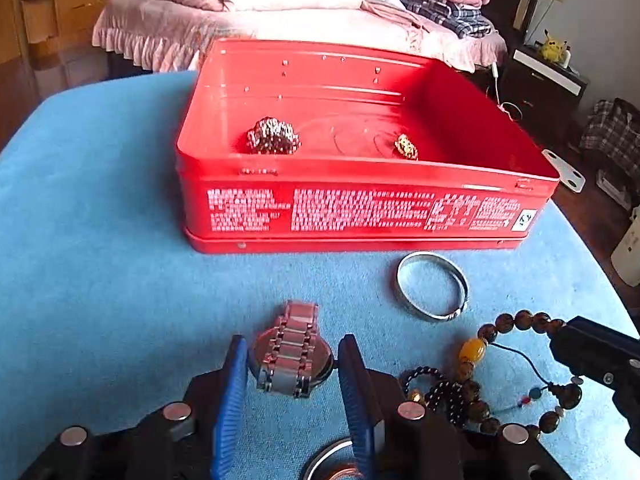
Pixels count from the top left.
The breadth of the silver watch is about 27 millimetres.
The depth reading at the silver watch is 116 millimetres.
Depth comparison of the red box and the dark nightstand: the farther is the dark nightstand.
